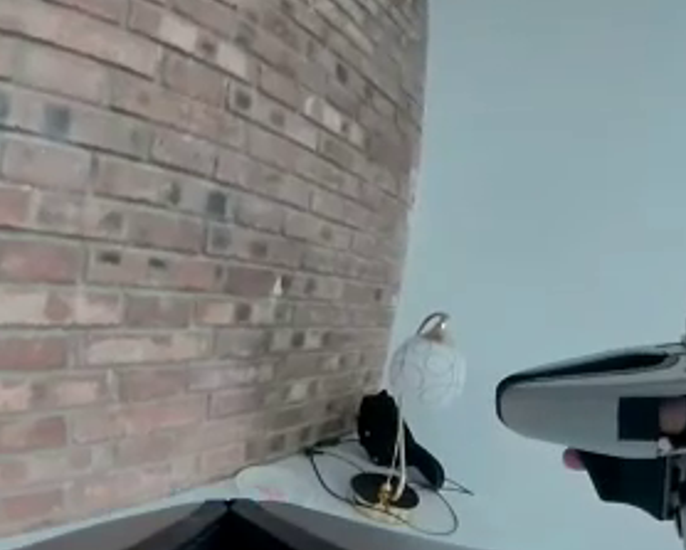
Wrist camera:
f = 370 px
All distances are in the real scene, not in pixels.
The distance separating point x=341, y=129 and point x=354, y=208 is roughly 7.1 inches.
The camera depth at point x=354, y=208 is 35.0 inches.
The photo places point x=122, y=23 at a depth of 15.6 inches.
